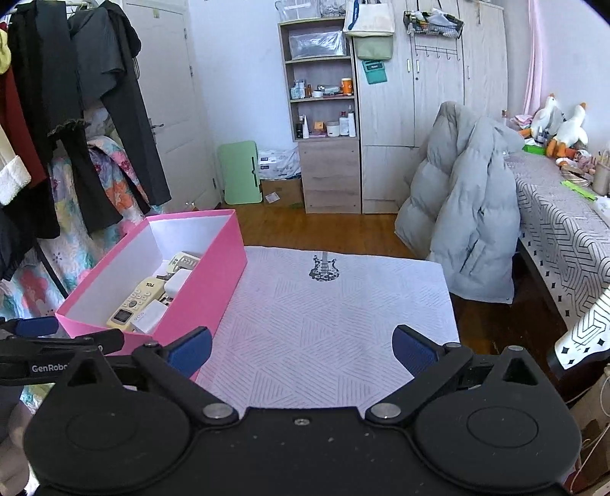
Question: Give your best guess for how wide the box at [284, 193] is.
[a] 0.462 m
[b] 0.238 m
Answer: b

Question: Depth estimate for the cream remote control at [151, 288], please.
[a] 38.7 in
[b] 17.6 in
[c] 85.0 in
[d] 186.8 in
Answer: b

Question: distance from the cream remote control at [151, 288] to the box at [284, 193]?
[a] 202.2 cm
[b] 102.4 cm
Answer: a

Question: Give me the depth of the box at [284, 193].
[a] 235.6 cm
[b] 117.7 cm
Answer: a

